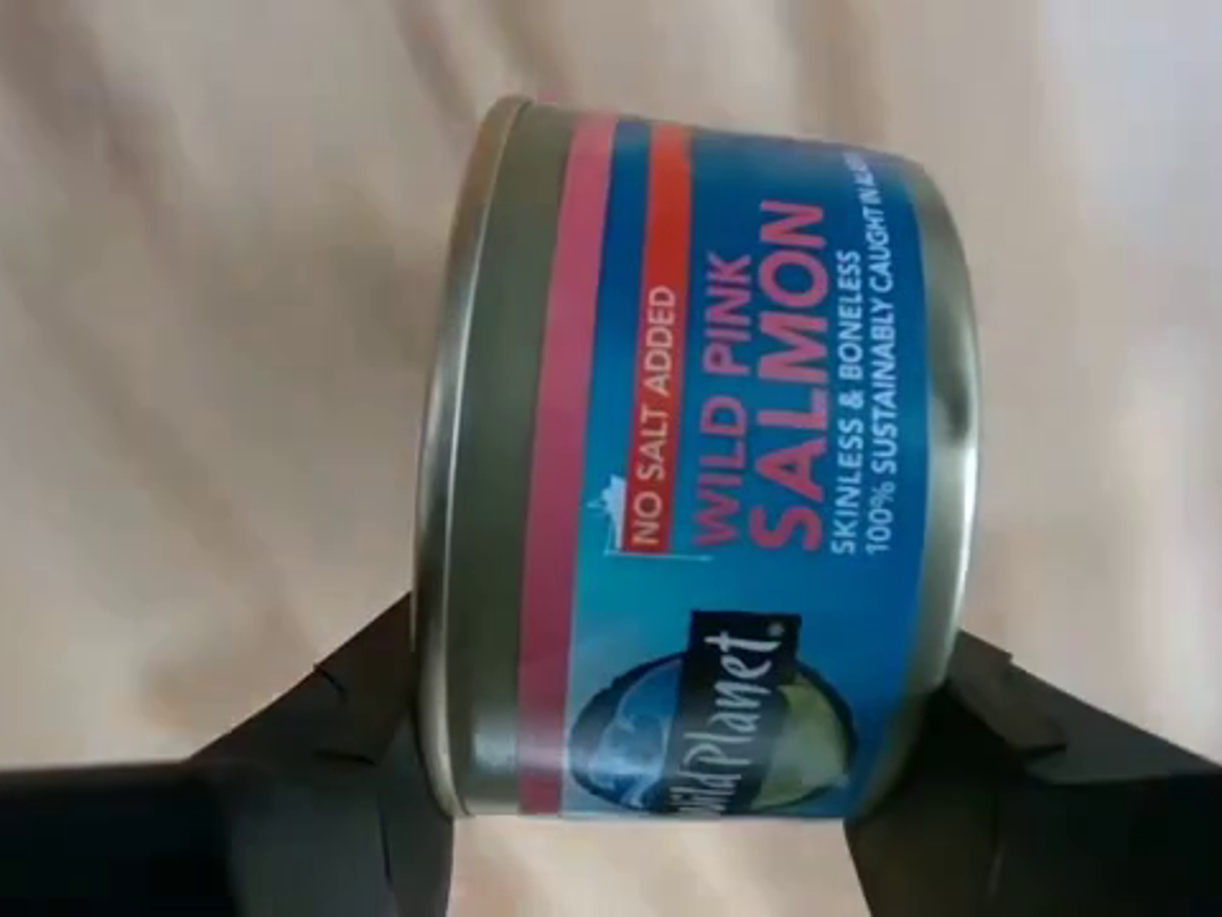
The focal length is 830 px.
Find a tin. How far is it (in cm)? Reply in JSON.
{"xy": [696, 505], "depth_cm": 6.8}
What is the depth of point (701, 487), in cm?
6.8
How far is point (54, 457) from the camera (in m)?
0.16
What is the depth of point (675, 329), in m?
0.07
